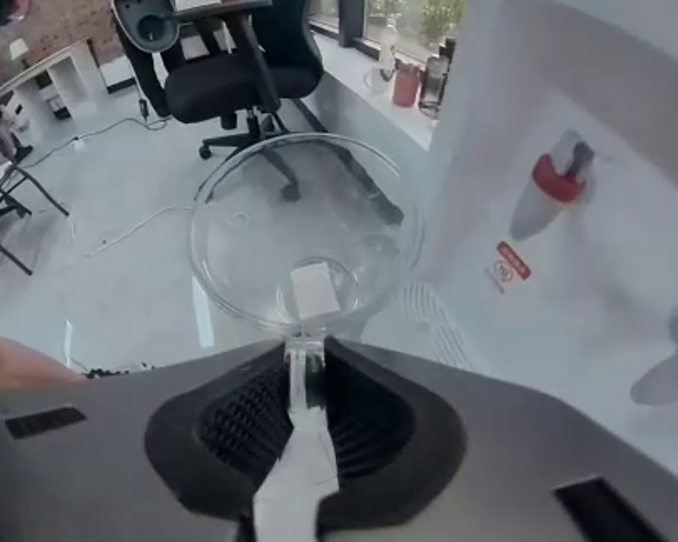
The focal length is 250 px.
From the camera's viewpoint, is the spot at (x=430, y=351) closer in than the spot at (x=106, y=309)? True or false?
True
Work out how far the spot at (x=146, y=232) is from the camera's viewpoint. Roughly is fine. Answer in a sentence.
I'd estimate 897 mm.
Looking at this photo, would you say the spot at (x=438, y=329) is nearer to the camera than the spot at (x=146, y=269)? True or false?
True
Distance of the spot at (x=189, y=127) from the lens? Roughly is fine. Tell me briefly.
Close to 1295 mm.
